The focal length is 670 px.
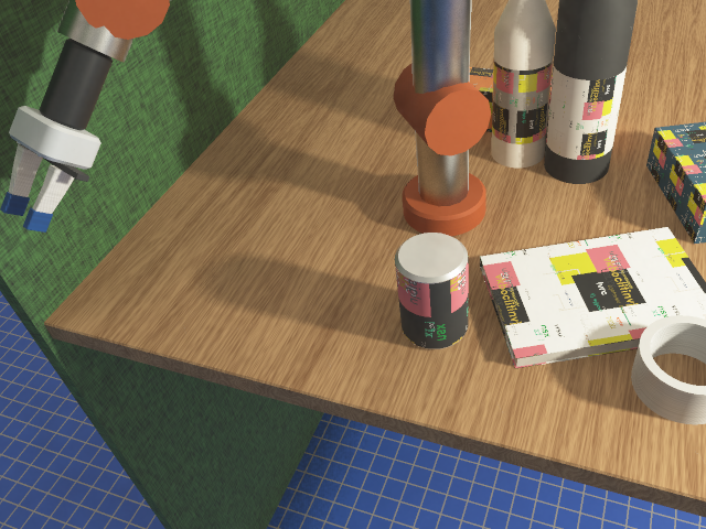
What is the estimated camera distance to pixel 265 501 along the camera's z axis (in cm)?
152.6

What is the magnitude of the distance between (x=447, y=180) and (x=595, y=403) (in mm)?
316

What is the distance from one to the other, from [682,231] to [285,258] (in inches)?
19.45

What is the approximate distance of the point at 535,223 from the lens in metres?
0.85

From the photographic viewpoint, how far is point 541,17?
80.5 centimetres

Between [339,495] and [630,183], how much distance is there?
104.7cm

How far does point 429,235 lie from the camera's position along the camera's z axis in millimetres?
695

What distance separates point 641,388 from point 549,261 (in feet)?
0.62

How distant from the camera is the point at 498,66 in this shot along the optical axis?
2.819 feet

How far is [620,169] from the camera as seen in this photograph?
35.90 inches

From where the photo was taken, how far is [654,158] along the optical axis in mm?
879

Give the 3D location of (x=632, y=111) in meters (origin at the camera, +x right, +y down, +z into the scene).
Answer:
(0.427, -0.233, 1.009)

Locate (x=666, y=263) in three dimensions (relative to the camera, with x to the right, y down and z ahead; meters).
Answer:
(0.357, -0.001, 0.750)

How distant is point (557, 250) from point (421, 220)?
17.0 centimetres

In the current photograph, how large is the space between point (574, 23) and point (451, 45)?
0.554 ft

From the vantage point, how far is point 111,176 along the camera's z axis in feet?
2.92

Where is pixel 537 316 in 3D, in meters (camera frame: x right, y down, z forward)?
(0.199, 0.057, 0.718)

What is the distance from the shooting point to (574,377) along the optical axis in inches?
26.65
